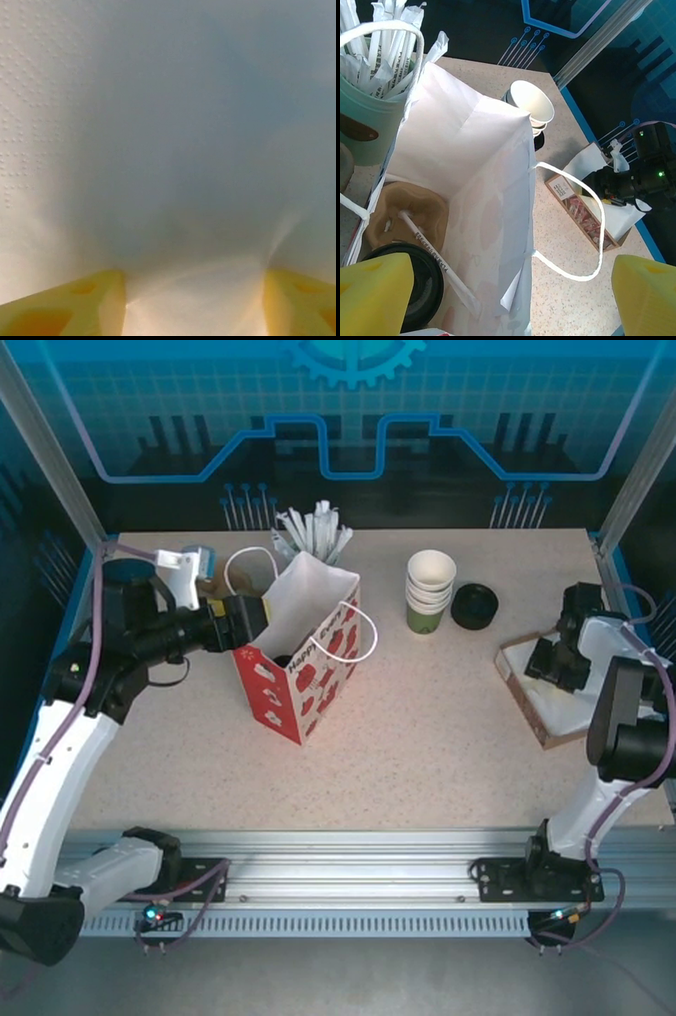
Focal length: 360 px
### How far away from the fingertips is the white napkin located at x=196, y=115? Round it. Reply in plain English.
Measured from the fingertips, the white napkin located at x=196, y=115 is 2in away.

